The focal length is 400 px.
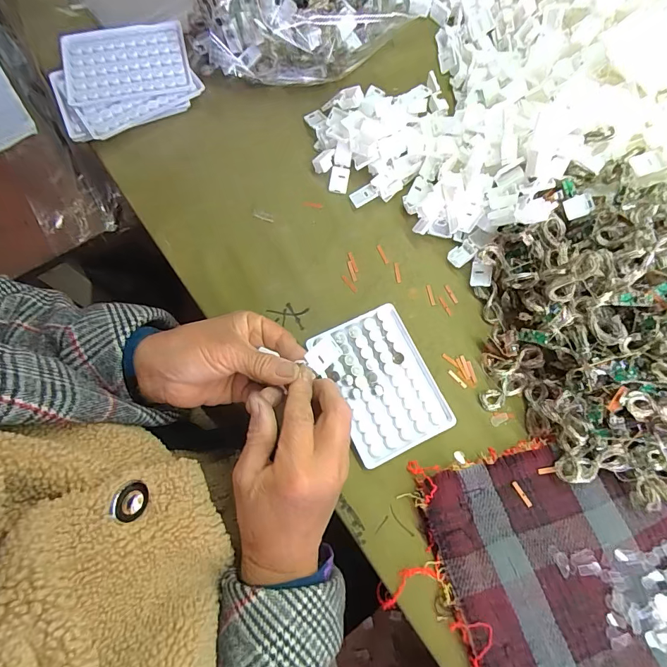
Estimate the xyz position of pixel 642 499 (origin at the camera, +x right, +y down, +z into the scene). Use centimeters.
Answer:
(25.5, 13.7, 32.6)

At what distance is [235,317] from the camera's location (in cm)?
32.1

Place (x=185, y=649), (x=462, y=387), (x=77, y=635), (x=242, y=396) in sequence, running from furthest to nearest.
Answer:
(x=462, y=387) > (x=242, y=396) > (x=185, y=649) > (x=77, y=635)

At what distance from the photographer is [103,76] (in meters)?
0.428

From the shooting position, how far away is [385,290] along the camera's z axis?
1.316ft

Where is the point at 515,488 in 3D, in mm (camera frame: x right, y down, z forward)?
(156, 133, 340)

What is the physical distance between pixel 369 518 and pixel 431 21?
0.566 metres

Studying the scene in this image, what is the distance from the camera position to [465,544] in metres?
0.323

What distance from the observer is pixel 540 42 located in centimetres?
43.6

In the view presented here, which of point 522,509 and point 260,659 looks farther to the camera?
point 522,509

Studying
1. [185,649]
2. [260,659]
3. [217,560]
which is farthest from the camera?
[217,560]

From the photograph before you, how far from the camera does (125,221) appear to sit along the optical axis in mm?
465

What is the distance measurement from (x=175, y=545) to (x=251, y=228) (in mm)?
292

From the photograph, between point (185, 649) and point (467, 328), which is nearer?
point (185, 649)

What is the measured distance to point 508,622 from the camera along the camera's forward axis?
12.33 inches

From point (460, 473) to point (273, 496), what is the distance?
17.5 centimetres

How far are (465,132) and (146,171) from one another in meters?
0.336

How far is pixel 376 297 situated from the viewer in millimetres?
398

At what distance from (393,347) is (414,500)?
0.137m

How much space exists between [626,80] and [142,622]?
1.953ft

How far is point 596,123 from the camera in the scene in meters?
0.377

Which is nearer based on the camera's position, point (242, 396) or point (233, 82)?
point (242, 396)

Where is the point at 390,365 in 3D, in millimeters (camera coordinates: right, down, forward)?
(54, 30, 373)
